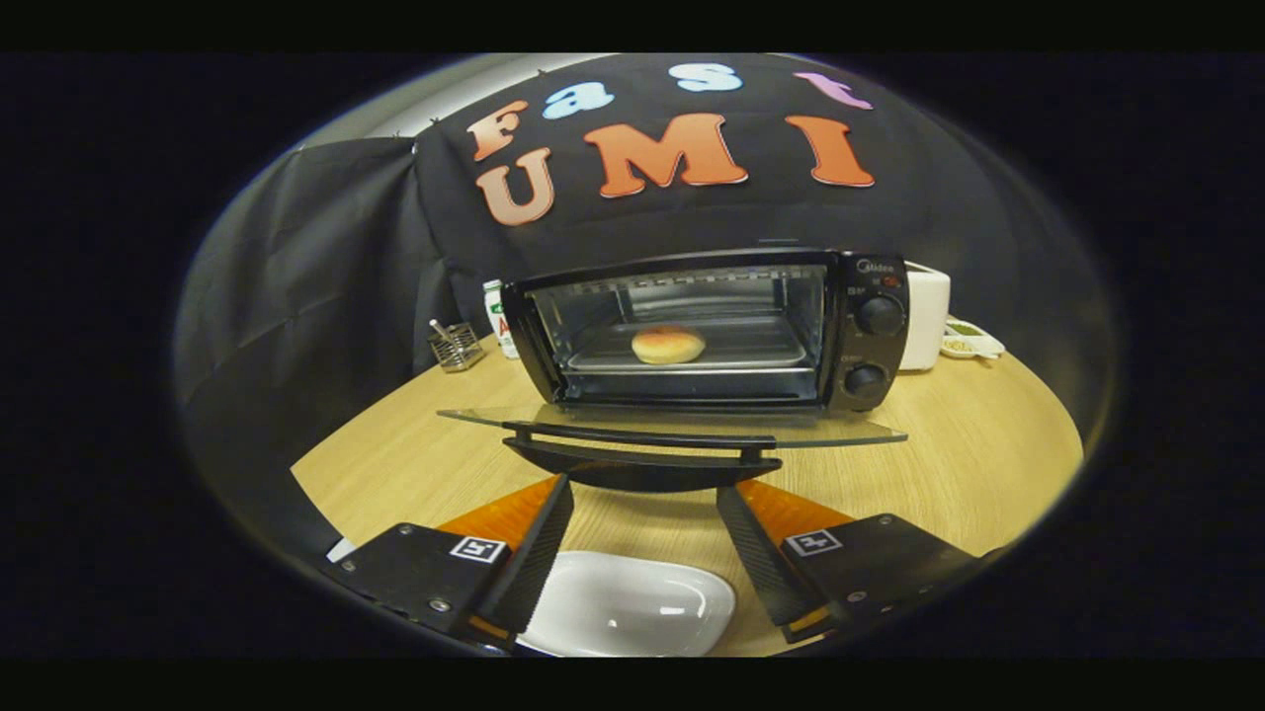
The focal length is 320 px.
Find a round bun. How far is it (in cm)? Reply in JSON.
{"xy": [665, 344], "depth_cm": 31.1}
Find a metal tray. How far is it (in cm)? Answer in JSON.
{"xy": [753, 342], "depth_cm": 32.9}
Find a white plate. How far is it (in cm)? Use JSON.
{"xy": [626, 605], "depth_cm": 15.2}
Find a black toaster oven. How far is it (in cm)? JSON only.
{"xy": [823, 347], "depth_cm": 23.9}
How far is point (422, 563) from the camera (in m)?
0.058
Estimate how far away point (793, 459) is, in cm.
25.3
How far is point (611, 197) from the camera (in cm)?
73.4
